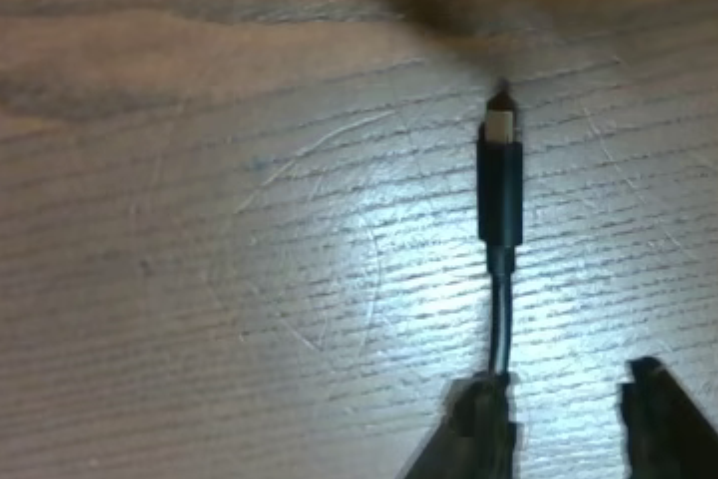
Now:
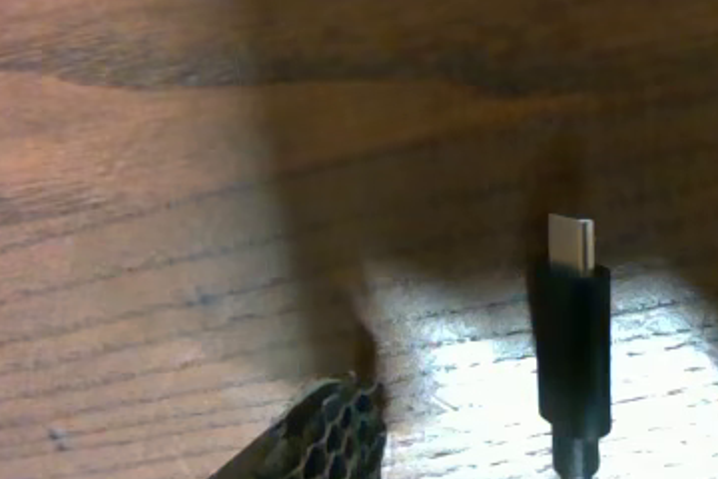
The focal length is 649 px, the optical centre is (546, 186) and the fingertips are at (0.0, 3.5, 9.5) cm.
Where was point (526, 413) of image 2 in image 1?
[469, 247]
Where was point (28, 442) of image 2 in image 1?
[126, 268]
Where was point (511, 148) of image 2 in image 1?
[465, 68]
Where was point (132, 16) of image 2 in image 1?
out of view
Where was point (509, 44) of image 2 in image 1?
[465, 3]
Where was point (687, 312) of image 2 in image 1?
[573, 178]
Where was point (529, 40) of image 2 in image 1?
[477, 1]
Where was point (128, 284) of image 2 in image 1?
[206, 155]
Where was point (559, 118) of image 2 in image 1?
[495, 50]
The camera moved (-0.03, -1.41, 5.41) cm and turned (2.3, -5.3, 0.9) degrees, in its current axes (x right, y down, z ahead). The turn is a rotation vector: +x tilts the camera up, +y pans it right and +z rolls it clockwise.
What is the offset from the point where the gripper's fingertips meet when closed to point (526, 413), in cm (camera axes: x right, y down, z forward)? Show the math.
Match in image 1: (469, 247)
Lens distortion: small
Without the rotation = (469, 247) rotated by (-2.3, 5.3, -0.9) degrees = (530, 274)
Disparity in y = 274 - 413 = -139 px
Pixels from centre = 274 - 186 = 88 px
Depth = (focal length × move down - pixels from centre × move ahead) / disparity = (649 × (-1.41) - 88 × 5.41) / (-139) = (-915.09 - 476.08) / (-139) = -1391.17 / (-139) = 10.0 cm
Right of the camera = (x - centre x) × depth / focal length = (526 - 546) × 10.0 / 649 = -0.3 cm
Down from the camera = (y - centre y) × depth / focal length = (413 - 186) × 10.0 / 649 = 3.5 cm
Offset = (right, down, depth) - fingertips = (-0.3, 3.5, 10.0) - (0.0, 3.5, 9.5) = (-0.3, 0.0, 0.5) cm
Would closing now pinch that exact spot? yes
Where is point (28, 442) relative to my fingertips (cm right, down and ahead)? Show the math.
Match in image 1: (126, 268)
Lens distortion: small
Without the rotation = (126, 268) rotated by (-2.3, 5.3, -0.9) degrees = (206, 295)
Disparity in x = 206 - 28 = 178 px
Pixels from centre = 206 - 546 = -340 px
Depth = (focal length × move right - pixels from centre × move ahead) / disparity = (649 × (-0.03) - (-340) × 5.41) / 178 = (-19.47 - (-1839.4)) / 178 = 1819.93 / 178 = 10.2 cm
Right of the camera = (x - centre x) × depth / focal length = (28 - 546) × 10.2 / 649 = -8.1 cm
Down from the camera = (y - centre y) × depth / focal length = (442 - 186) × 10.2 / 649 = 4.0 cm
Offset = (right, down, depth) - fingertips = (-8.1, 4.0, 10.2) - (0.0, 3.5, 9.5) = (-8.1, 0.5, 0.7) cm
Would closing now pinch that exact spot? no
